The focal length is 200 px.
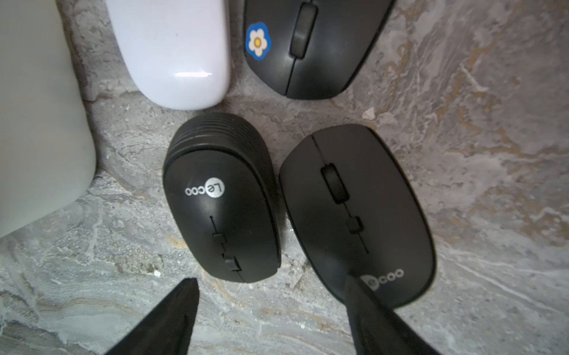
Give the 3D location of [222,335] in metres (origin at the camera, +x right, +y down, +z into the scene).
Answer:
(-0.042, 0.124, 0.165)

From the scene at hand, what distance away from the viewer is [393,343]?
6.0 cm

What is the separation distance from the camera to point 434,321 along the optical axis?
129 mm

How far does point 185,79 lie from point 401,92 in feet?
0.349

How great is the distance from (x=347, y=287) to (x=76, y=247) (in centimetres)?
21.4

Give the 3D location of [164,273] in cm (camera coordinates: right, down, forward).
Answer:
(-8.6, 7.3, 15.8)

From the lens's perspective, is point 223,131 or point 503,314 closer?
point 223,131

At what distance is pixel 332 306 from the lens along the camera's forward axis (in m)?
0.140

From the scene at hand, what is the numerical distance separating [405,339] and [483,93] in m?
0.106

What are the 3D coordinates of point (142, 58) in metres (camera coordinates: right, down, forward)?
(-0.062, -0.052, 0.095)

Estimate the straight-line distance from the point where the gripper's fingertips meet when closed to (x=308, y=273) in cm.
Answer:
4.9

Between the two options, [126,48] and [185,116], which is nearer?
[126,48]

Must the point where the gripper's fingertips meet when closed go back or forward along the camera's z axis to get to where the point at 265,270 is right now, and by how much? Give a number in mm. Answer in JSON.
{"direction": "forward", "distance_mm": 25}

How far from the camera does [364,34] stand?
0.253ft

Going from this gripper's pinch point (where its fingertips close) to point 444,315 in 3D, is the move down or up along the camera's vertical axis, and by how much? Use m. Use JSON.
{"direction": "down", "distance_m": 0.033}

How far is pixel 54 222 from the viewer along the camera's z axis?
164 millimetres

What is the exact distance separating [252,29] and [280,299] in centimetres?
15.7

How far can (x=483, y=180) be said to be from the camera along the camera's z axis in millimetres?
103

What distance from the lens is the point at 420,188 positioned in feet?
0.358

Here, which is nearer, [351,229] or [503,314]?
[351,229]

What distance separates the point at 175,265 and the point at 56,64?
0.451 feet

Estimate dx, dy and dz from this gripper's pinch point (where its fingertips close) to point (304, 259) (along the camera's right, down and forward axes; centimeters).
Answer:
(2.0, 0.2, 3.8)

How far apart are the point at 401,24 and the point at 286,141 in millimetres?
74

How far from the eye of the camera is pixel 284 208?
0.126 metres

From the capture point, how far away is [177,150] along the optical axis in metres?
0.096
